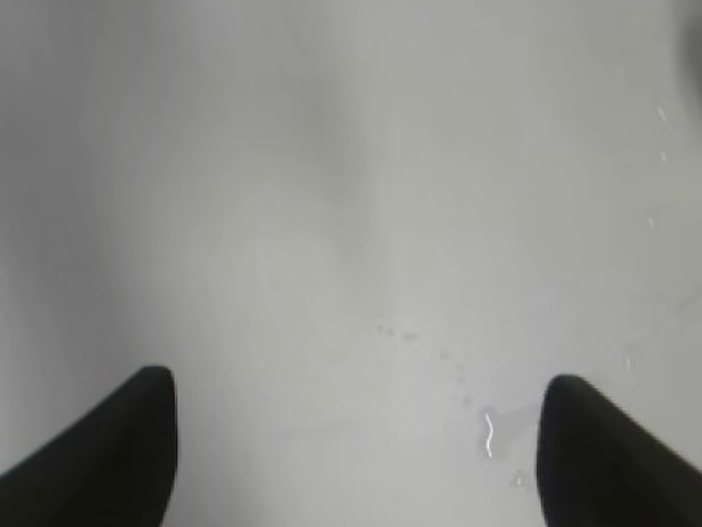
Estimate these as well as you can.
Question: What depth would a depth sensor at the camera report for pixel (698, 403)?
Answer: 12.7 inches

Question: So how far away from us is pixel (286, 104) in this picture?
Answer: 11.4 inches

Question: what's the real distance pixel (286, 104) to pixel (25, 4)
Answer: 4.5 inches

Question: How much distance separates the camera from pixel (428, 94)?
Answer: 11.6 inches

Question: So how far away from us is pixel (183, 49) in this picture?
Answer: 11.2 inches

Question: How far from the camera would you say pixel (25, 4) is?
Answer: 10.9 inches

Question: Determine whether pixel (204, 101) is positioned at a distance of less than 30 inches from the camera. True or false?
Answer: true

